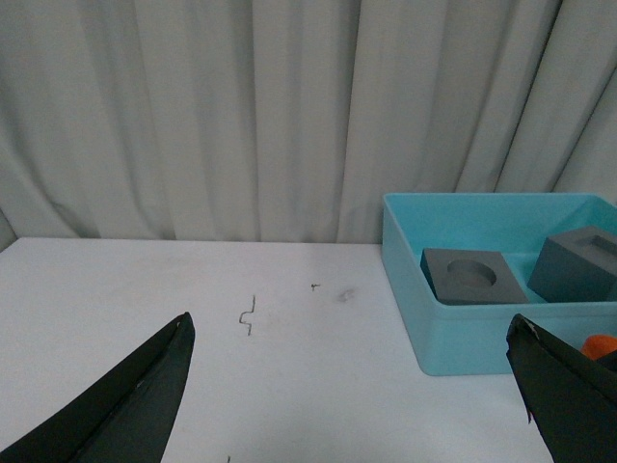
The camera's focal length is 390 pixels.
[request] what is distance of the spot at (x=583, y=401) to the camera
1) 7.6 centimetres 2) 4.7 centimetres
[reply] 1) 7.6 centimetres
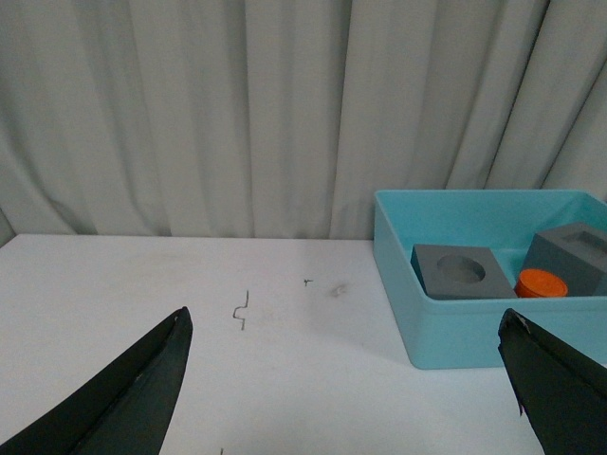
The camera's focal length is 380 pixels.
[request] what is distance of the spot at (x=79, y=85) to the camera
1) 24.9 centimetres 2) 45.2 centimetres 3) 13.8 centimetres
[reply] 2) 45.2 centimetres
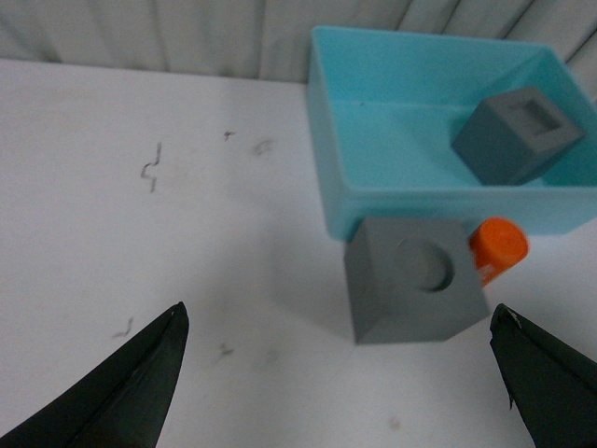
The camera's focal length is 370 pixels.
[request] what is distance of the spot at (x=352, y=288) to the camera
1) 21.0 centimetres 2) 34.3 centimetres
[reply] 2) 34.3 centimetres
